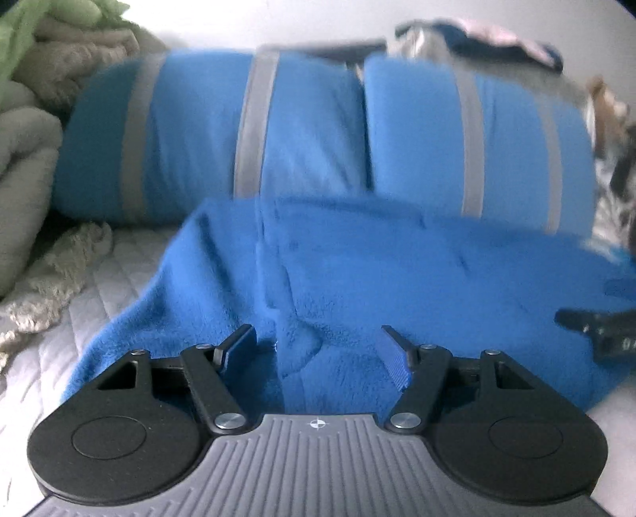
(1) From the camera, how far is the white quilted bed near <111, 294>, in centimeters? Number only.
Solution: 28
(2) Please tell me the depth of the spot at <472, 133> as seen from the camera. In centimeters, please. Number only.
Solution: 45
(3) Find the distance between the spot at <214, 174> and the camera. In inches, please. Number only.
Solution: 17
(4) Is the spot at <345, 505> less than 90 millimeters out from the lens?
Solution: yes
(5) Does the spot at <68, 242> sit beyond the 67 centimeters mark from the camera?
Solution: no
